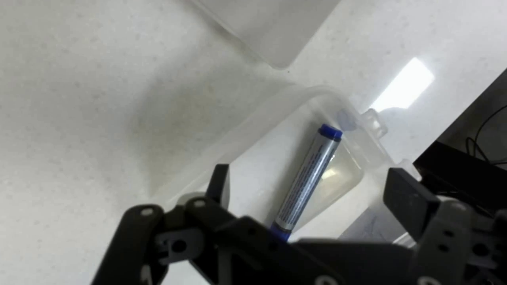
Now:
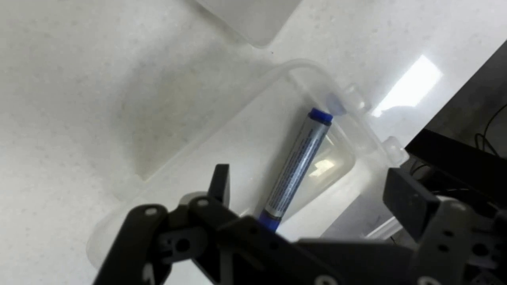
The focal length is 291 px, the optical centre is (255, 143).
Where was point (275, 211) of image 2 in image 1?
[285, 224]
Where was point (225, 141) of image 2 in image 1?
[239, 156]
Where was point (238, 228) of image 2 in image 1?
on the gripper
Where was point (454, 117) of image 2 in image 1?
hidden
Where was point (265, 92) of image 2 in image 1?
[279, 109]
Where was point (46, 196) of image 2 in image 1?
[59, 208]
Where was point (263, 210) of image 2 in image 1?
[274, 223]
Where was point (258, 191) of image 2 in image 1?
[270, 204]
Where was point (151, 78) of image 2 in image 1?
[169, 94]
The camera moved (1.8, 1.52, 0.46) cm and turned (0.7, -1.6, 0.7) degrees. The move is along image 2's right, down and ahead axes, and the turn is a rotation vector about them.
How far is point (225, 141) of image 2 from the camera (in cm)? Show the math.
In image 1: (239, 156)
Lens distortion: small
With the camera's turn undone = (239, 156) rotated by (-0.7, 1.6, -0.7) degrees = (247, 160)
Disparity in x = 247 - 225 = 22 px
Pixels from centre = 247 - 255 = -8 px
Depth = (focal length * move right - pixels from centre * move ahead) / disparity = (291 * 1.8 - (-8) * 0.46) / 22 = (523.8 - (-3.68)) / 22 = 527.48 / 22 = 24.0 cm
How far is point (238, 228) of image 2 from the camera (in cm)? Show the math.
In image 1: it moves with the camera, so can't triangulate
Estimated depth ~ 9.2 cm
